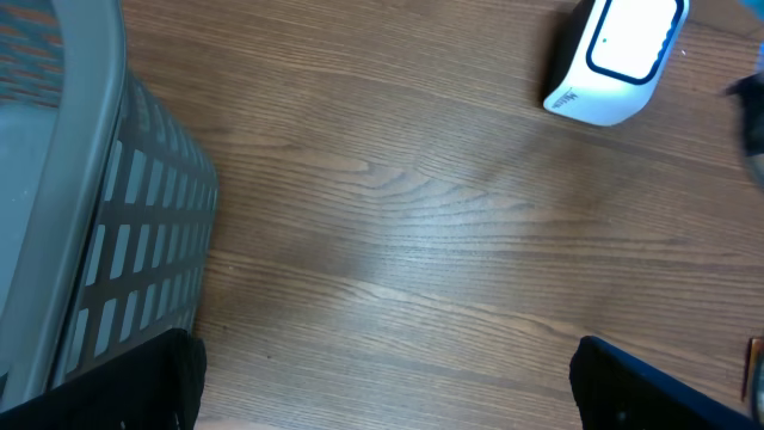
**Question:** How far is the grey slatted basket near 65,195 from me, looking through this camera?
**Answer:** 5.2 in.

**Question:** How much left-right adjustment before the fingers are lined up with the grey slatted basket near 65,195?
**Answer:** Left by 4.3 in.

**Question:** If I want the jaws centered on the grey slatted basket near 65,195 vertically in the wrist view, how far up or down do I go?
**Answer:** Up by 0.8 in.

